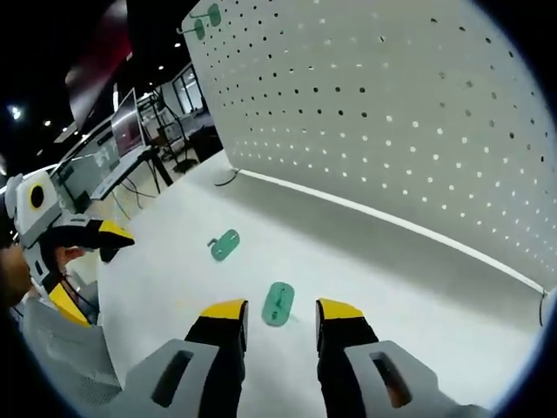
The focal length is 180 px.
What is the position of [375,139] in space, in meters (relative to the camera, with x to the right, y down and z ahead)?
(0.094, -0.076, 0.155)

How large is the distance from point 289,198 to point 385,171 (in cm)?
14.9

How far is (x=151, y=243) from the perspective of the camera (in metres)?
0.281

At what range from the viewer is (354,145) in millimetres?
177

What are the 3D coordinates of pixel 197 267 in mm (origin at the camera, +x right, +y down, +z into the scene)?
(-111, 69, 219)

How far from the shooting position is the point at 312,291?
169 millimetres

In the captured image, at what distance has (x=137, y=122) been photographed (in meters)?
0.424

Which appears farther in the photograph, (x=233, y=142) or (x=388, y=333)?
(x=233, y=142)

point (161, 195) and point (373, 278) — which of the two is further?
point (161, 195)

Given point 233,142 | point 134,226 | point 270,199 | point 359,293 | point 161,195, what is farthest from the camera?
point 161,195

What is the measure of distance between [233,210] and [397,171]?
0.240 m

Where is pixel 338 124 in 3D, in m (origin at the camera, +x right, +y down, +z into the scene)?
(0.060, -0.097, 0.172)

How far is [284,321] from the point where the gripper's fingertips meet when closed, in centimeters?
4.8

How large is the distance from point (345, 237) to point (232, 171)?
297 millimetres

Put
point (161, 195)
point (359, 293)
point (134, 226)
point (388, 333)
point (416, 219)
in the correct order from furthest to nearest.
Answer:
point (161, 195), point (134, 226), point (416, 219), point (359, 293), point (388, 333)

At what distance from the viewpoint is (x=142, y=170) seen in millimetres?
2942

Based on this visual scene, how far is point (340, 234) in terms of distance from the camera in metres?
0.210

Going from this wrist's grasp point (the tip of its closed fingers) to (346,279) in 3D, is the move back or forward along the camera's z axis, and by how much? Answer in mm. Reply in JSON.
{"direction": "forward", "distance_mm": 40}

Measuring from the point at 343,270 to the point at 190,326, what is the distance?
17.9 cm

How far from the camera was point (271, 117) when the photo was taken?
22.4 centimetres

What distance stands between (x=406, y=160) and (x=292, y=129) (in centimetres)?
14.2

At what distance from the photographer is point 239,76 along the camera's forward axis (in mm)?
201

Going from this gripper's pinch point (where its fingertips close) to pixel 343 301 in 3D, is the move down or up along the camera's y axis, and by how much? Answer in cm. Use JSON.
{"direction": "down", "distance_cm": 2.6}

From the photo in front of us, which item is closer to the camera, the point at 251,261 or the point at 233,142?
the point at 251,261

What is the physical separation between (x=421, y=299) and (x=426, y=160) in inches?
5.25

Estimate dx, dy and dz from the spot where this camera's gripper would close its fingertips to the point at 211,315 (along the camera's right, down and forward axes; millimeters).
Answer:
(-48, -2, -45)

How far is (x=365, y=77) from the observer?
116mm
